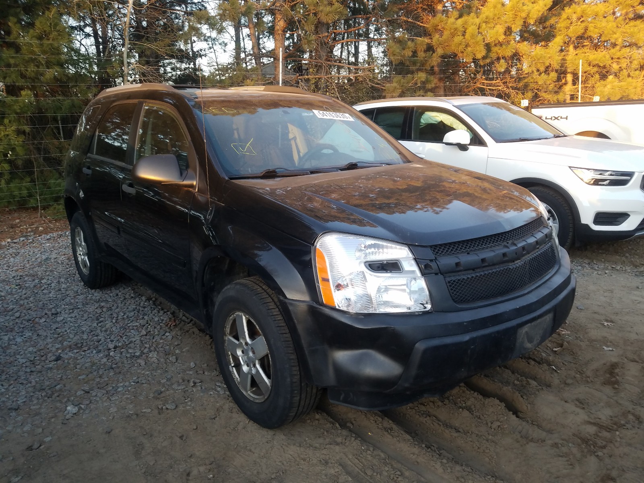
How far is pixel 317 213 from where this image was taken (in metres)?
2.72

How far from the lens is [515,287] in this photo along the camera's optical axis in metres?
2.78

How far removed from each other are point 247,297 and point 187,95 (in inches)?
64.8

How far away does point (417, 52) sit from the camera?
1262 cm

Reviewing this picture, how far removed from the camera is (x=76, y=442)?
295cm

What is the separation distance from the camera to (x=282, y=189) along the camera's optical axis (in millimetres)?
3051

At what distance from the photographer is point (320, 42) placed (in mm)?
11930

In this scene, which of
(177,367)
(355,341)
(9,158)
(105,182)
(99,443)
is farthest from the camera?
(9,158)

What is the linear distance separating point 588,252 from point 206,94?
4.66 m

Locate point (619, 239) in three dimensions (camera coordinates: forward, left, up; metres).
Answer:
(5.70, -3.12, 0.02)

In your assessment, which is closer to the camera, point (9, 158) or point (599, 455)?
point (599, 455)

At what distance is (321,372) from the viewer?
2549mm

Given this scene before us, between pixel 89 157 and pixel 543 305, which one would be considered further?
pixel 89 157

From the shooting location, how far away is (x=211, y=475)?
266 centimetres

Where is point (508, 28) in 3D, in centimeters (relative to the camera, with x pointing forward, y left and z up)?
(1308, -448, 512)

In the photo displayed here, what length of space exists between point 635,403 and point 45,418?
3.42 metres

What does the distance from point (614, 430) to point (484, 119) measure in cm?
455

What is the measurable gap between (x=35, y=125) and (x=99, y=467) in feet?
25.3

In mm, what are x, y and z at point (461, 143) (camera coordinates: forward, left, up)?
(6320, -1628, 1141)

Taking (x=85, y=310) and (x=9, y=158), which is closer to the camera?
(x=85, y=310)

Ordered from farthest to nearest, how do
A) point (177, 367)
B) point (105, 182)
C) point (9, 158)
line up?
point (9, 158)
point (105, 182)
point (177, 367)

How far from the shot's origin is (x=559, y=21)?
14.6 m

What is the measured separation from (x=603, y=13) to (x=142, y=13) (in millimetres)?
12597
